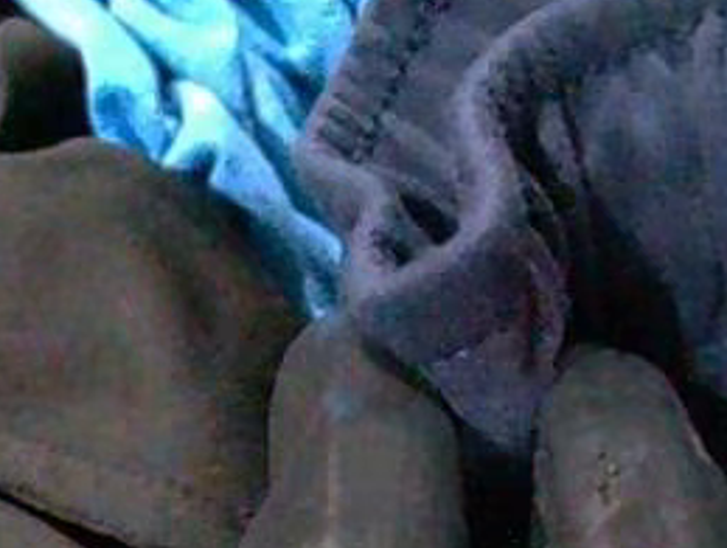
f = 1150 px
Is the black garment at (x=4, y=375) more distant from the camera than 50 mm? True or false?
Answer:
True.
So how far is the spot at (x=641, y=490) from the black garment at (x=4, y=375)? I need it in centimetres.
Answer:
My estimate is 7.0 cm.
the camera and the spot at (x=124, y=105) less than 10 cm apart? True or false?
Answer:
False.
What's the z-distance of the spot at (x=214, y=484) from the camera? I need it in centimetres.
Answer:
Around 10.3 cm.
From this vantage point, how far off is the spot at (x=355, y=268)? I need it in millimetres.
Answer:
The camera is 84 mm from the spot at (x=355, y=268).
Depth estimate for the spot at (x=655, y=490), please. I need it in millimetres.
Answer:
The spot at (x=655, y=490) sits about 67 mm away.
